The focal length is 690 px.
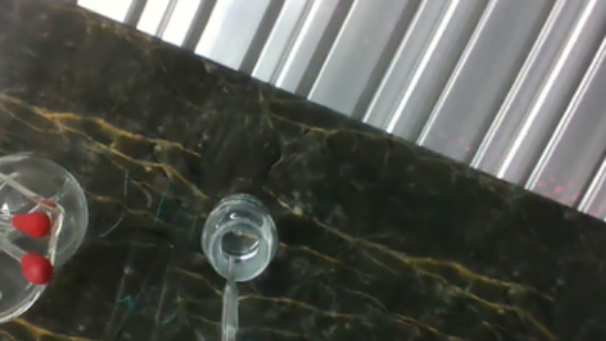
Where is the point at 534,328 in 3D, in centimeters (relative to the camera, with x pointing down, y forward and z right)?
(10.8, 48.8, 15.8)

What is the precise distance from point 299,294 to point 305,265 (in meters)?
0.021

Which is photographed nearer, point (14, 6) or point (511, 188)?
point (14, 6)

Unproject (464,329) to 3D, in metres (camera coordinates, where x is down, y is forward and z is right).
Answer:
(0.109, 0.483, 0.110)

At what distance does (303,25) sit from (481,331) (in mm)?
240

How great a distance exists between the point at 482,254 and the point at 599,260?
78mm

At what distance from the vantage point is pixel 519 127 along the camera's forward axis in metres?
0.476

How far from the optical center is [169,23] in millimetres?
446

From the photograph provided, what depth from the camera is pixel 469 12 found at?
466mm

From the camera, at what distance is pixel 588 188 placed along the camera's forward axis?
1.587 feet

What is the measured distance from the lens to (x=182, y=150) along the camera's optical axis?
45.3 centimetres

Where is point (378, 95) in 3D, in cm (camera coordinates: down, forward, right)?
(-4.9, 46.5, 4.9)

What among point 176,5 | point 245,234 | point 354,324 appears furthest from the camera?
point 354,324

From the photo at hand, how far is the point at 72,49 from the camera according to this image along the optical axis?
1.441 feet

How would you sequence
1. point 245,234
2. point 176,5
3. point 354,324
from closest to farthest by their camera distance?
point 245,234 < point 176,5 < point 354,324

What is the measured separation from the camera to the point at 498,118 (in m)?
0.474

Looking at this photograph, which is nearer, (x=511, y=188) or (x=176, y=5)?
(x=176, y=5)

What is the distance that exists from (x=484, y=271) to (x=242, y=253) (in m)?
0.175

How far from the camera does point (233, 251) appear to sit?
410 mm

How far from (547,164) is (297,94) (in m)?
0.173

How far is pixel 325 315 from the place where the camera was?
47.3 cm

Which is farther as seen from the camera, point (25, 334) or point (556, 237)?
point (556, 237)

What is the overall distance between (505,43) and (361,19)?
9.5 centimetres
